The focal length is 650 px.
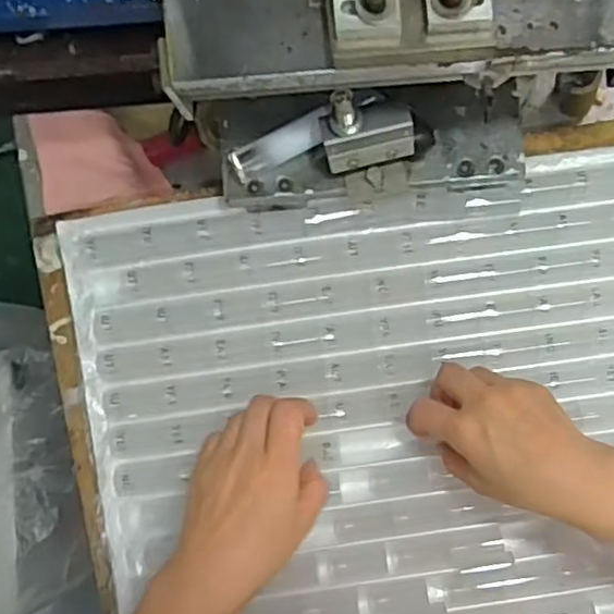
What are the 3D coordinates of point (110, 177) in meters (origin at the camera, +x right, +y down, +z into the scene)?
(-0.146, -0.092, 0.573)

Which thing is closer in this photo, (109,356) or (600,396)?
(600,396)

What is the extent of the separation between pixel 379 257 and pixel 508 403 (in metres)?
0.151

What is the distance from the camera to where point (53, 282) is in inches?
20.03

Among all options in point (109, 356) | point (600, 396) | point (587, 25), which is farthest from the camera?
point (109, 356)

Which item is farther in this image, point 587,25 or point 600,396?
point 600,396

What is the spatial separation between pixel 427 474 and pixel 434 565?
64mm

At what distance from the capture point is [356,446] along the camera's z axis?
0.454m

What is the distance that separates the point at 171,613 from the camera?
339mm

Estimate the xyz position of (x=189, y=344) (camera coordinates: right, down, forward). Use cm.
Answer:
(-7.6, 3.0, 46.8)

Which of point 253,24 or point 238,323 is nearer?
point 253,24

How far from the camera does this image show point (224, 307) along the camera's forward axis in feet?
1.542

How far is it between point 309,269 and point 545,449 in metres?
0.210

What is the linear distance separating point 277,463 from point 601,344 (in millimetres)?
240

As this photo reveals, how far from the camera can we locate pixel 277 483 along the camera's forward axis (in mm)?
358

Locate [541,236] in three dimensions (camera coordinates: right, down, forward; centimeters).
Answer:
(16.4, -4.7, 44.9)

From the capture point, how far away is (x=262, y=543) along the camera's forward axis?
346mm

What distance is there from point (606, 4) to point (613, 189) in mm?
142

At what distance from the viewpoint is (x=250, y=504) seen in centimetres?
35.0

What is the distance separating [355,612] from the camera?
1.381 ft

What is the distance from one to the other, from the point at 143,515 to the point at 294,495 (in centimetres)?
14.4

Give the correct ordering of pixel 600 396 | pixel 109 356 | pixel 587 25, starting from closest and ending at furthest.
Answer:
pixel 587 25 → pixel 600 396 → pixel 109 356

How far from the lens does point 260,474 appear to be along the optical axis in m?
0.361
